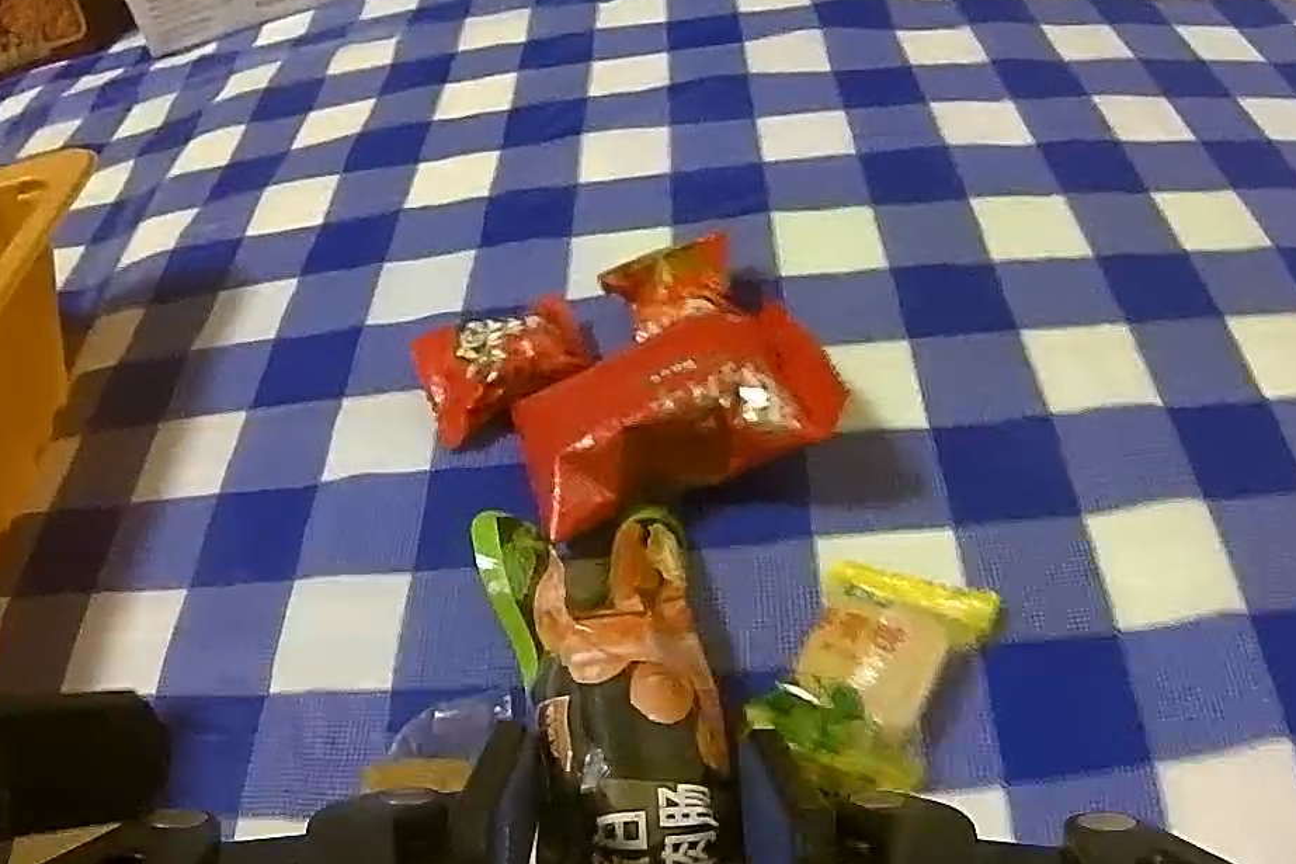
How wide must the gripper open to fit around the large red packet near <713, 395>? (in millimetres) Best guess: 32 millimetres.
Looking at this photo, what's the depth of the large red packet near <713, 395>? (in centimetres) Looks like 19.6 centimetres.
